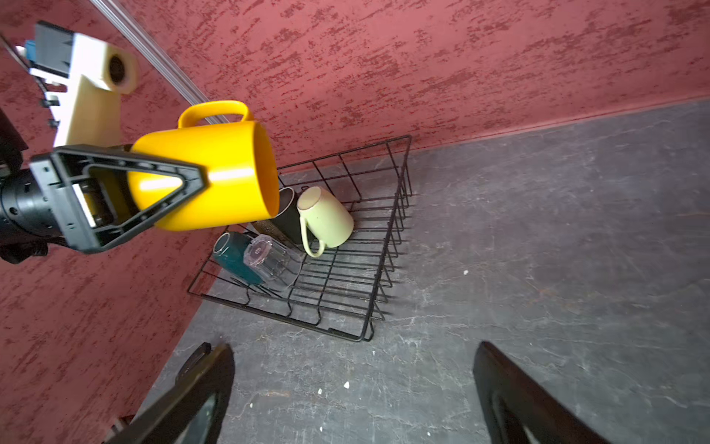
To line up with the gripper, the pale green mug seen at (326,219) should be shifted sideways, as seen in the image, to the right.
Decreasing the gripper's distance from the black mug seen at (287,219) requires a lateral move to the left.
